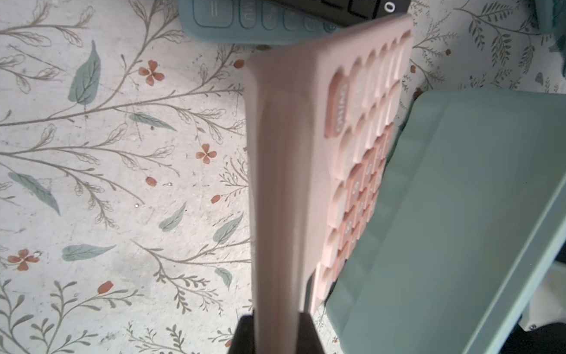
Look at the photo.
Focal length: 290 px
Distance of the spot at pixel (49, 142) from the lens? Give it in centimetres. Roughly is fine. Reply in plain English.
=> In this image, the depth of the spot at pixel (49, 142) is roughly 17 centimetres.
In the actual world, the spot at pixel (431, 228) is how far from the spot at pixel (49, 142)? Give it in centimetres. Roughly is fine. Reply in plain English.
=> The distance from the spot at pixel (431, 228) to the spot at pixel (49, 142) is 27 centimetres.
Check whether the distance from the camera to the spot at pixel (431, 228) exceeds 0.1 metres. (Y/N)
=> Y
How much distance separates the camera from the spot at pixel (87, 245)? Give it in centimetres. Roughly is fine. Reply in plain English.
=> The spot at pixel (87, 245) lies at roughly 20 centimetres from the camera.
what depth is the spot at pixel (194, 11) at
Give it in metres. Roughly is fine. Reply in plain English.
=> In camera coordinates, the spot at pixel (194, 11) has a depth of 0.16 metres.
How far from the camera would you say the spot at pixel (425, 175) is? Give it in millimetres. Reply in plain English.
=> The spot at pixel (425, 175) lies at roughly 249 millimetres from the camera.
